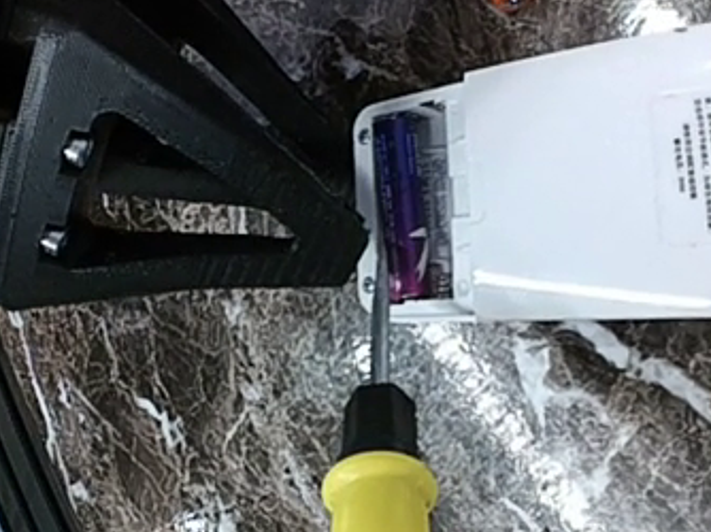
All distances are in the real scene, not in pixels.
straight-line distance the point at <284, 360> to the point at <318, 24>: 0.098 meters.
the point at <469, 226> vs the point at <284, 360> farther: The point at <284, 360>.
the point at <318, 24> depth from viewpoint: 0.203 meters.
